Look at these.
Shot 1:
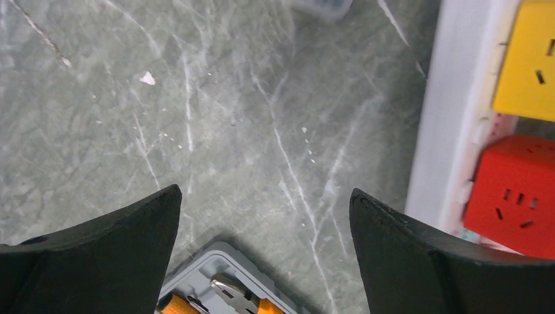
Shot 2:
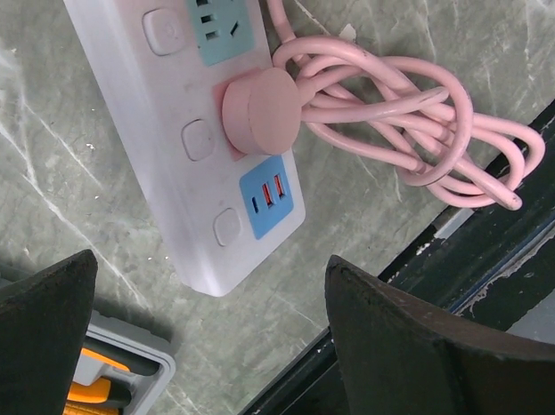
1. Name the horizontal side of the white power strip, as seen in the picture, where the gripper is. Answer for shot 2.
right
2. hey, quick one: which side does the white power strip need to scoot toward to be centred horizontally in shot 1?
left
